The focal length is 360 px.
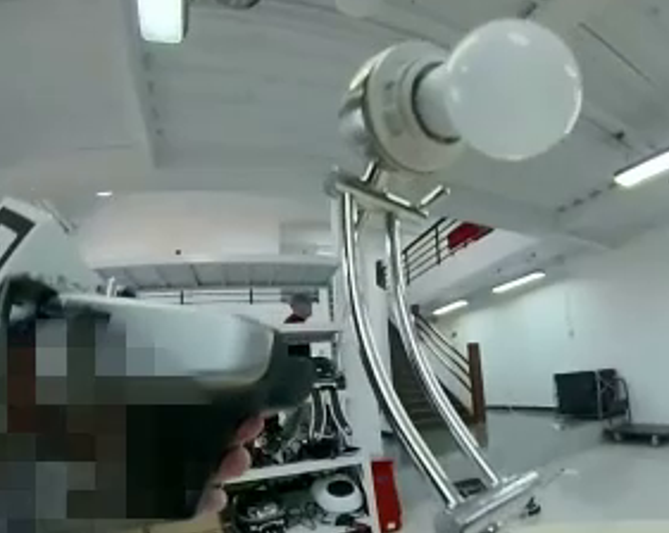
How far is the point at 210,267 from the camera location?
248.9 cm

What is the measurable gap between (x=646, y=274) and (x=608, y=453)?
8.021ft

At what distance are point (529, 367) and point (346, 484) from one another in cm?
424.2

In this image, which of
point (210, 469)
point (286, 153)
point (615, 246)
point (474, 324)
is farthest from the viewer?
point (474, 324)

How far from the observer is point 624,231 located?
12.568 feet

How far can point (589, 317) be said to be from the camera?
4180mm

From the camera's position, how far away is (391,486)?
2159 mm

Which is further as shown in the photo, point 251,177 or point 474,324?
point 474,324

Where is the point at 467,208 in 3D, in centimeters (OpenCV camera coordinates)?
(127.4, -63.3, 353.7)

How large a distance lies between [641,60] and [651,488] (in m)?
3.178

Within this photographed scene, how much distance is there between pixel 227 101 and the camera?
2.623 metres

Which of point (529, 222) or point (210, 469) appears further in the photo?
point (529, 222)

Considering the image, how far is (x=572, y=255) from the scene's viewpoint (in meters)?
4.645

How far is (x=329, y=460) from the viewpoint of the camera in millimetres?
2091

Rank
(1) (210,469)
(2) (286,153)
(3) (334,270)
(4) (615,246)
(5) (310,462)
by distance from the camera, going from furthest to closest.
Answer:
(4) (615,246) → (2) (286,153) → (3) (334,270) → (5) (310,462) → (1) (210,469)

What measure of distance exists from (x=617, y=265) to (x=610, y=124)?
2.555 m

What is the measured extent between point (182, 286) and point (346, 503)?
189.9cm

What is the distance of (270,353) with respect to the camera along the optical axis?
0.144m

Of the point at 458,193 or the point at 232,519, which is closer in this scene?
the point at 232,519

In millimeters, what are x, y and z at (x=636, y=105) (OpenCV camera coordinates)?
(1980, -1369, 2026)

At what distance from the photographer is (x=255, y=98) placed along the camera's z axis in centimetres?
261.4

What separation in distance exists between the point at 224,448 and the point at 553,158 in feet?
11.511

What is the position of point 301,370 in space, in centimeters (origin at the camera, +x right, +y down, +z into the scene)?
(-1.8, 5.0, 18.1)
